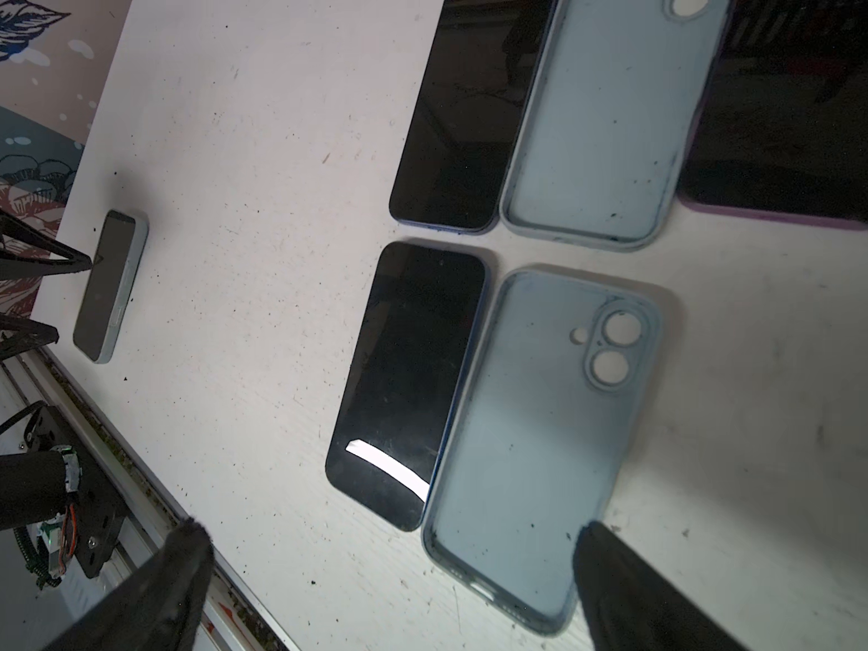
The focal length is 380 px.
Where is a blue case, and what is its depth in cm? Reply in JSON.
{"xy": [543, 428], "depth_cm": 18.3}
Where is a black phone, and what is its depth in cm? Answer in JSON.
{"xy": [428, 287], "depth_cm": 21.5}
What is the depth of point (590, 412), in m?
0.174
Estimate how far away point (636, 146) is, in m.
0.178
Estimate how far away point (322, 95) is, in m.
0.290
